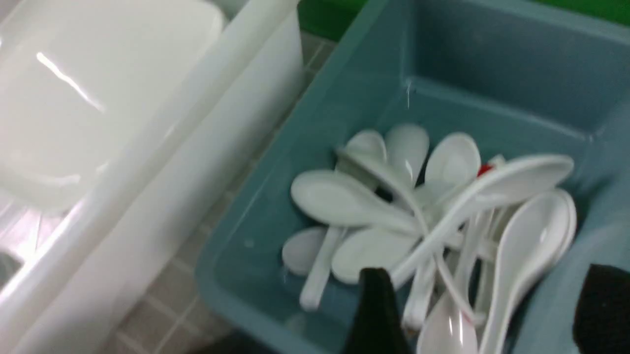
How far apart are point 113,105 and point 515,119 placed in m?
0.333

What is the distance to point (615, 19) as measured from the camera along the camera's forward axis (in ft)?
0.959

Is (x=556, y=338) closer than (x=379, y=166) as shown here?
Yes

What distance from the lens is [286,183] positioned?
30.7cm

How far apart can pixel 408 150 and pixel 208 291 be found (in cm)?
18.1

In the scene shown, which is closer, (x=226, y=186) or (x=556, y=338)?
(x=556, y=338)

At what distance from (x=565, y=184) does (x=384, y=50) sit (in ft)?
0.561

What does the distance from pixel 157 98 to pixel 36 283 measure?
17.8cm

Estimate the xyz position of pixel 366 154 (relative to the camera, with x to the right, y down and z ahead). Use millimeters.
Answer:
(32, -23, 336)

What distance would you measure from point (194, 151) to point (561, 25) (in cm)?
25.2

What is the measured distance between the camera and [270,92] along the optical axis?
34.7 centimetres

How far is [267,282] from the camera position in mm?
328

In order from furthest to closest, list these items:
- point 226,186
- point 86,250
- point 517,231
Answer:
point 226,186, point 517,231, point 86,250

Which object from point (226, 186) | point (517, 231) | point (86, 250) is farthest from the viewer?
point (226, 186)

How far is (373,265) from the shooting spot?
318 mm

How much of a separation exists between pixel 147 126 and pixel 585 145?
0.316 metres

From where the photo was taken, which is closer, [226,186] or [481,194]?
[481,194]

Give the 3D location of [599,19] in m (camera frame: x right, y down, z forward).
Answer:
(0.175, -0.105, 0.285)

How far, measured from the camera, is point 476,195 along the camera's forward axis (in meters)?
0.296

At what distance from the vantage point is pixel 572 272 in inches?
11.41

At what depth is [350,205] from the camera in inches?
12.91

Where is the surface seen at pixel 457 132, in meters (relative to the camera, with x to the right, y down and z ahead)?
(0.112, -0.044, 0.373)

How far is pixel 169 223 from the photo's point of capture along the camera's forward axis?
324 mm
